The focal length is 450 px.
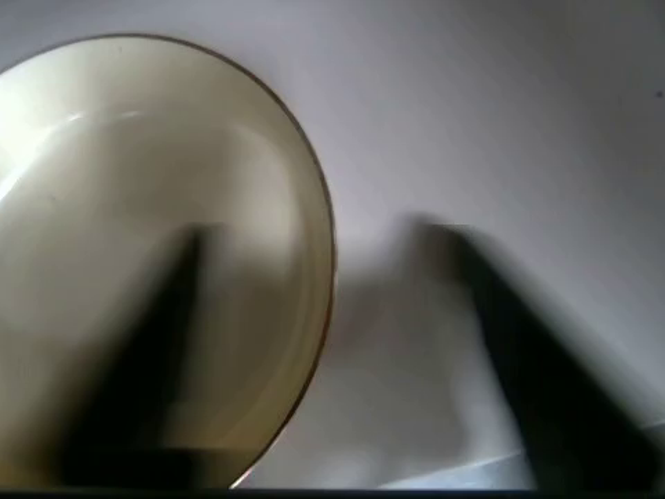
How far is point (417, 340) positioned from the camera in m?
0.141

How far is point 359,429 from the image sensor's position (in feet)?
0.453

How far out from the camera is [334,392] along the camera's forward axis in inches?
5.56

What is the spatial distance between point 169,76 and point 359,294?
0.102m

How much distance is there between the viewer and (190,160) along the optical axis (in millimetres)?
162

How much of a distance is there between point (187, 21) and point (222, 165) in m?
0.063

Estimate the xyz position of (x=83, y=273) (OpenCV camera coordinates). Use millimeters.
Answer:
(-93, 9, 161)

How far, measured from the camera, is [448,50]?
0.156 meters

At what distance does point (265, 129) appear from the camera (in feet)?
0.516

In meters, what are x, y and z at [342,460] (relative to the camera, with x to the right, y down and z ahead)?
(0.003, 0.064, 0.137)

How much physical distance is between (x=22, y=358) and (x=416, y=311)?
0.458ft

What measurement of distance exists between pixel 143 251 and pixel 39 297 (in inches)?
1.72

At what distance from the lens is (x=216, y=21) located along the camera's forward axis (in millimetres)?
171

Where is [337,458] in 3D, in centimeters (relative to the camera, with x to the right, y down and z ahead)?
(0.1, 6.3, 13.7)

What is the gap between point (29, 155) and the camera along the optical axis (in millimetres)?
164

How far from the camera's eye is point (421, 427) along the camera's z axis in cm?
13.6

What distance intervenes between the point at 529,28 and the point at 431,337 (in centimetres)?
10.6

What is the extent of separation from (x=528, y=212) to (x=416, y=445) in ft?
0.254
